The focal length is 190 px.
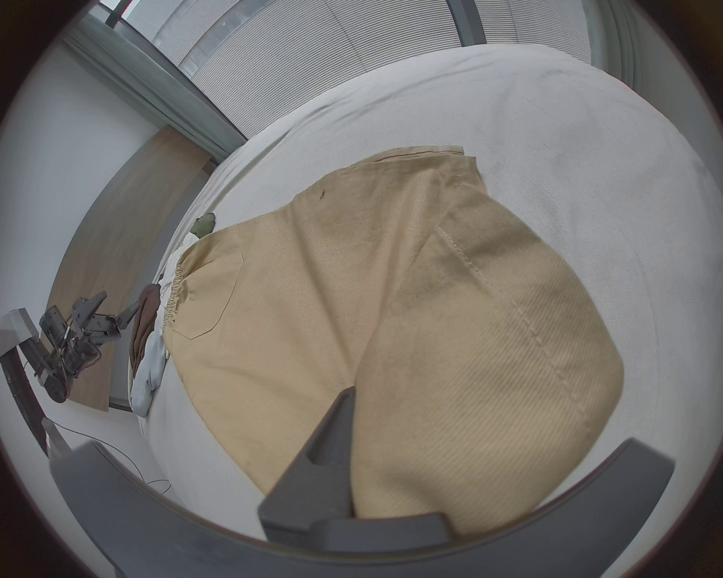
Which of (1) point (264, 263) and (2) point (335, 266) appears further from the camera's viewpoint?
(1) point (264, 263)

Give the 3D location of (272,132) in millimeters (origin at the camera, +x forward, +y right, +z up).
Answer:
(607, -355, 630)

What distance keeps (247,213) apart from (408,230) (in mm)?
332

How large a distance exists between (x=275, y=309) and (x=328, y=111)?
20.93 inches

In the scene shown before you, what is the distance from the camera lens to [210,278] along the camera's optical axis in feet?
0.76

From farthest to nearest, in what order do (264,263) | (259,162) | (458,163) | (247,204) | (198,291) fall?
(259,162) > (247,204) > (198,291) > (264,263) > (458,163)

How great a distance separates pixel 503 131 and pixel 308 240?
0.775 ft

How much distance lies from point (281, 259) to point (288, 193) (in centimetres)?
14.3

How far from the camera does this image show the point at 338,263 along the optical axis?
0.466 feet

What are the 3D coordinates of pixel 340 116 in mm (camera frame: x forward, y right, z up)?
(330, -44, 369)

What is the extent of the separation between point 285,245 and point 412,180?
0.440 ft

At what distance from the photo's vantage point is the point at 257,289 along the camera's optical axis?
17.6cm

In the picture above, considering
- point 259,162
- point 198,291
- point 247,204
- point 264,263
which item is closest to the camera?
point 264,263

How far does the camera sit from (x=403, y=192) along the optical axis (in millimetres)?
127

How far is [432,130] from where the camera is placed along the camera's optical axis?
0.19 m

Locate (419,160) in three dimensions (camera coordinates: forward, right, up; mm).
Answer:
(136, 47, 104)

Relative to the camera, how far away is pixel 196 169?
868 millimetres

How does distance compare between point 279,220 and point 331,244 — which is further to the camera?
point 279,220

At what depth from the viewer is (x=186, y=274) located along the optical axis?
0.29 m

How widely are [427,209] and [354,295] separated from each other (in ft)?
0.24

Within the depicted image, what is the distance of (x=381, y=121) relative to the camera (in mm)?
245

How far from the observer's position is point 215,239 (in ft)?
0.86

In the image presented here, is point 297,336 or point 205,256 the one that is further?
point 205,256
